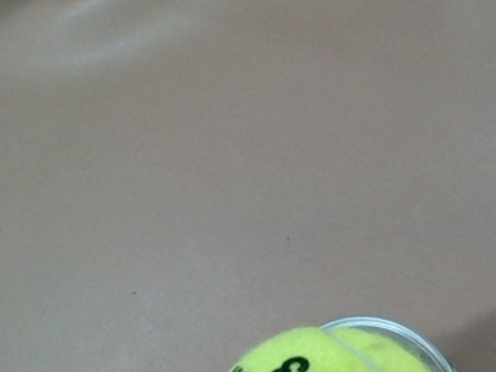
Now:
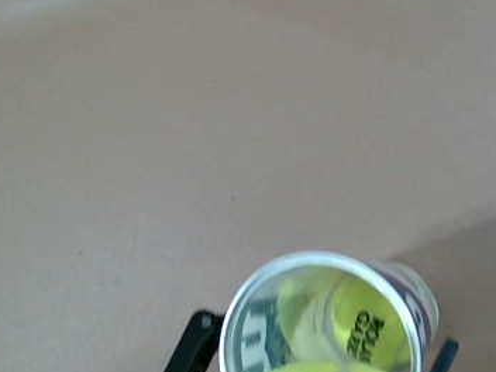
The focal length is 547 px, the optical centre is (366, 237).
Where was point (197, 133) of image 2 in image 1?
[253, 174]
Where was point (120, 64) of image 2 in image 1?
[179, 107]
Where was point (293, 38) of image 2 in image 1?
[350, 81]
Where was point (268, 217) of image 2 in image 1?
[323, 258]
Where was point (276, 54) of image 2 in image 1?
[333, 96]
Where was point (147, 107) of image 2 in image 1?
[204, 149]
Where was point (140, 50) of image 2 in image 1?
[199, 94]
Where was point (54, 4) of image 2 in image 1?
[118, 52]
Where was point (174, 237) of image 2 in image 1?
[227, 277]
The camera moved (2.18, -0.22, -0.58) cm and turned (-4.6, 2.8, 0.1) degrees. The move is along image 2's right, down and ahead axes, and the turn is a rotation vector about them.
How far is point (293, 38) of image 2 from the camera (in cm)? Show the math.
Same point in image 1: (350, 81)
Lens distortion: small
Without the rotation = (350, 81) rotated by (4.6, -2.8, -0.1) degrees = (322, 32)
Shift in x = 322 - 293 = 29 px
Pixels from centre = 322 - 366 = -44 px
Depth = (focal length · move right - pixels from centre · move ahead) / shift = (547 · 2.18 - (-44) · (-0.58)) / 29 = (1192.46 - 25.52) / 29 = 1166.94 / 29 = 40.2 cm
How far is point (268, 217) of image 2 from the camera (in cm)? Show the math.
Same point in image 1: (323, 258)
Lens distortion: small
Without the rotation = (323, 258) rotated by (4.6, -2.8, -0.1) degrees = (296, 214)
Shift in x = 296 - 268 = 28 px
Pixels from centre = 296 - 366 = -70 px
Depth = (focal length · move right - pixels from centre · move ahead) / shift = (547 · 2.18 - (-70) · (-0.58)) / 28 = (1192.46 - 40.6) / 28 = 1151.86 / 28 = 41.1 cm
